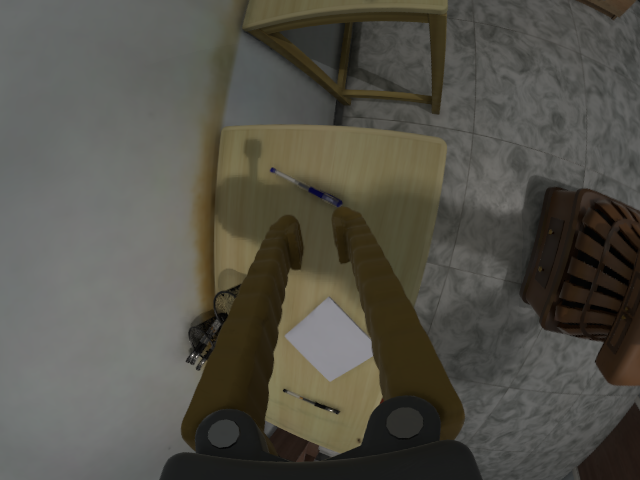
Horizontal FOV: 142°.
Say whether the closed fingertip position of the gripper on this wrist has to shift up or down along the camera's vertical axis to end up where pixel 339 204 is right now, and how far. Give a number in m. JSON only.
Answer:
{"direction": "up", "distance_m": 0.052}

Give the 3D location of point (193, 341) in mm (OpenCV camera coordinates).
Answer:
(-319, 256, 562)

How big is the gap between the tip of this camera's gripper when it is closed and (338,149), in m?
0.228

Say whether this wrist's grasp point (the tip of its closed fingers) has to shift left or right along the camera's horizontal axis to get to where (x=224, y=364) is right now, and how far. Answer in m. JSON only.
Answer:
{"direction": "left", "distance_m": 0.031}

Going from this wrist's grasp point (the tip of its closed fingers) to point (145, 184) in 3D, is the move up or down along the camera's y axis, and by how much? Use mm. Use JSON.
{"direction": "up", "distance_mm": 93}

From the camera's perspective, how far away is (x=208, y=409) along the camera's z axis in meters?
0.061

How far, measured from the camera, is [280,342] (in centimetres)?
54.1

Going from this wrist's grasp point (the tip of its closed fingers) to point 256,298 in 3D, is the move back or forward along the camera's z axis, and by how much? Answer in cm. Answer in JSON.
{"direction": "back", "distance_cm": 11.5}

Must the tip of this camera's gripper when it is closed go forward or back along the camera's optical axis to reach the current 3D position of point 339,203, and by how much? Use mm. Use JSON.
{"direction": "forward", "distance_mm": 182}

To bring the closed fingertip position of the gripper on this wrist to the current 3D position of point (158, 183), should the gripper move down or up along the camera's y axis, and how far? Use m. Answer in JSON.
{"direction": "up", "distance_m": 0.099}

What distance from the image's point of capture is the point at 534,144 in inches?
31.04

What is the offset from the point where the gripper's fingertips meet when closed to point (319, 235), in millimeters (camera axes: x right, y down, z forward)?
(1, -2, 218)

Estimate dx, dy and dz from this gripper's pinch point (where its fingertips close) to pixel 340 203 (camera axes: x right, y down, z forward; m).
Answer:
(0.036, -0.054, 0.182)

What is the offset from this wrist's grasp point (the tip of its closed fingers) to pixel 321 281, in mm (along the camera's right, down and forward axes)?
(5, 81, 234)

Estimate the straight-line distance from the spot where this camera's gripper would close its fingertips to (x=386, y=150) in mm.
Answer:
223

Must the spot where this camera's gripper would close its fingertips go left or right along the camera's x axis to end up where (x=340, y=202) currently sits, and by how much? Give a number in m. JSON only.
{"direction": "right", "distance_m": 0.036}

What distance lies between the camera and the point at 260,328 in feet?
0.334
